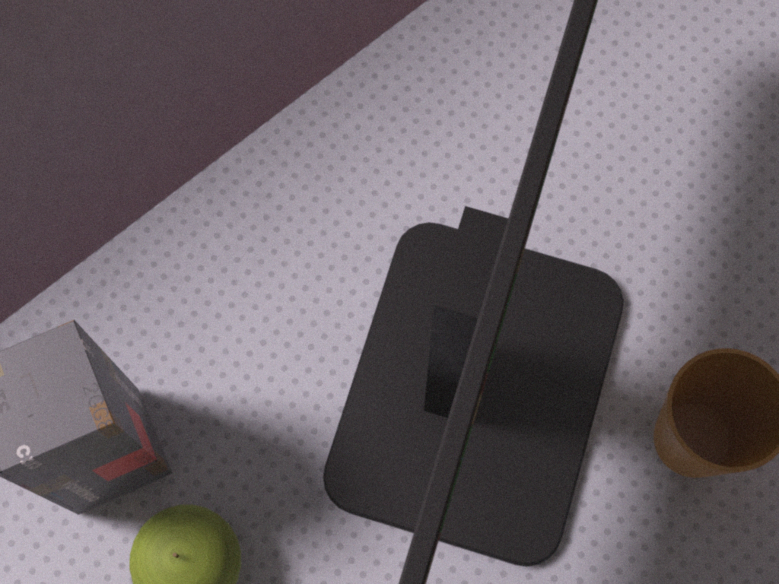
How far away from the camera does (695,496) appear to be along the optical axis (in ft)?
2.901

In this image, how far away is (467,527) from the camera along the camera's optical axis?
869mm

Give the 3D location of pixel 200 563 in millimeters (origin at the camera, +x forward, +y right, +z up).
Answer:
(809, -120, -173)

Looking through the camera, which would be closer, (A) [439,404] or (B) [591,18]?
(B) [591,18]

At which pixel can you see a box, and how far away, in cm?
[74,422], 70.9 cm

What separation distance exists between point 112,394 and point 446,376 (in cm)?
19.9

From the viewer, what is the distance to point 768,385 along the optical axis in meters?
0.814

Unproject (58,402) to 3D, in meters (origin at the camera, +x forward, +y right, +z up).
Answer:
(0.713, -0.185, -0.062)

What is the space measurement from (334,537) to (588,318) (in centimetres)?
23.7

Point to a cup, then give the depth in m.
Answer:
[720, 415], 0.895 m

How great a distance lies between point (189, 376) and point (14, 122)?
0.401 meters

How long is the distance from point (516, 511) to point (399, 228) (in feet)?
0.734

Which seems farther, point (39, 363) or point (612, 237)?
point (612, 237)

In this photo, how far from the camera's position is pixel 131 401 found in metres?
0.835

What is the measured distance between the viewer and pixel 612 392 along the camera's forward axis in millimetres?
905

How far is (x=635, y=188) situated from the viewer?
3.115 ft

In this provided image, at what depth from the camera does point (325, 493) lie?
2.908 ft

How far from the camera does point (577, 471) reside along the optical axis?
34.65 inches

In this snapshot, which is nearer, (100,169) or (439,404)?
(439,404)
